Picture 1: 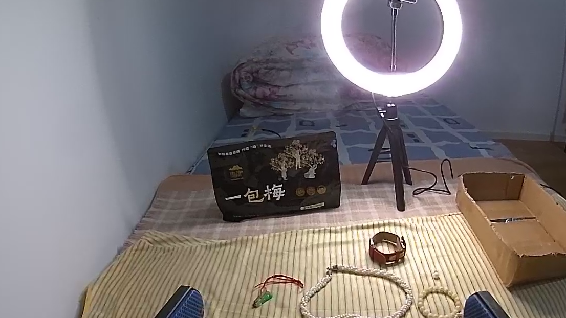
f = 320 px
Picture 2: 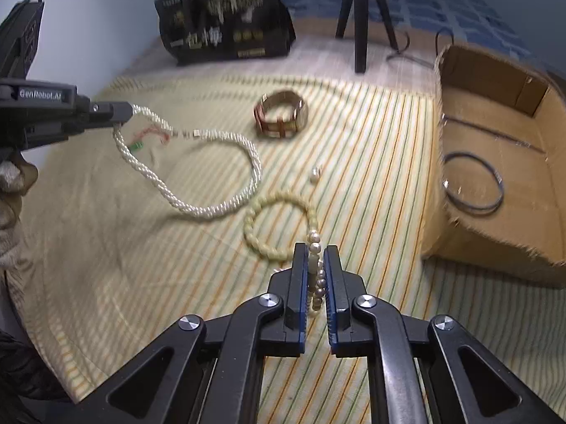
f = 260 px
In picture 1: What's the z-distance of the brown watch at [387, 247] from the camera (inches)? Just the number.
19.9
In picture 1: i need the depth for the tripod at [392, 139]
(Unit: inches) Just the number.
23.5
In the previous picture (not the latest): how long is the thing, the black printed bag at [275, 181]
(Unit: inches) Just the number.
9.4
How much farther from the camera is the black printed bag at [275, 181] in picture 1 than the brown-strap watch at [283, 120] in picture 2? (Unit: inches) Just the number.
12.9
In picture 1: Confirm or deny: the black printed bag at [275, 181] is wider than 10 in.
no
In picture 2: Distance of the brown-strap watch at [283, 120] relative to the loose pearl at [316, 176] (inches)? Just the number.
2.8
